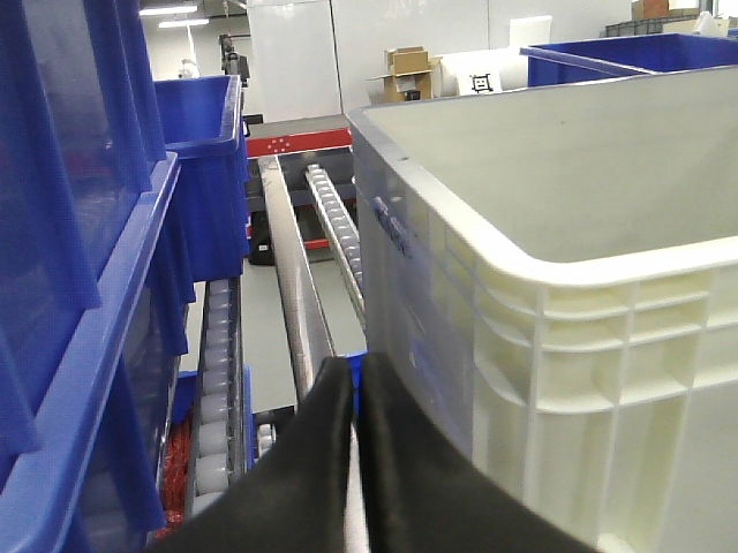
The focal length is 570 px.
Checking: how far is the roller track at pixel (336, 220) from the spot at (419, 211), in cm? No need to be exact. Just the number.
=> 60
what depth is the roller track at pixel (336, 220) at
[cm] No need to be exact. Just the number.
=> 84
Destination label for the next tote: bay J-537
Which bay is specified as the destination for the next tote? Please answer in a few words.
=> Bay J-537
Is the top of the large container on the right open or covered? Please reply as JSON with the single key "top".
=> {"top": "open"}
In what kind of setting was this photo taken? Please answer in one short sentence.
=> It was taken indoors in what looks like an industrial or warehouse area.
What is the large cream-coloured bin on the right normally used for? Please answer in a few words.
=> Holding or transporting items
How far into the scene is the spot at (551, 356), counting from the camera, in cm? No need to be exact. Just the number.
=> 19
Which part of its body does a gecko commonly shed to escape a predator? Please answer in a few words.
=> Its tail
